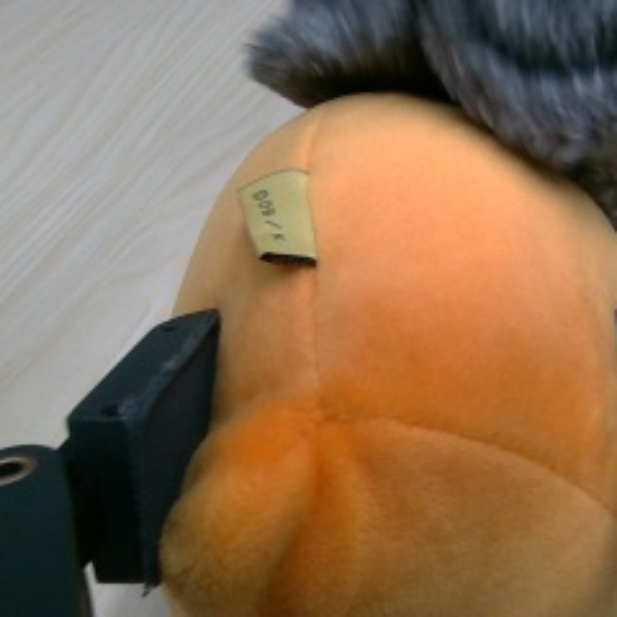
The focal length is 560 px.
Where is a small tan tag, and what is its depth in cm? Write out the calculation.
Location: (284, 217)
Opposite edges: (246, 223), (313, 215)
Size in pixels = sqrt((313 - 246)^2 + (223 - 215)^2) = 67 px
Physical size ≈ 1.0 cm
Depth = focal length * physical size / size in pixels = 560 * 1.0 / 67 = 8.4 cm
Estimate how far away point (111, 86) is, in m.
0.33
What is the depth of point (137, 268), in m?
0.24
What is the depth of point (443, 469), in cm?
7.3
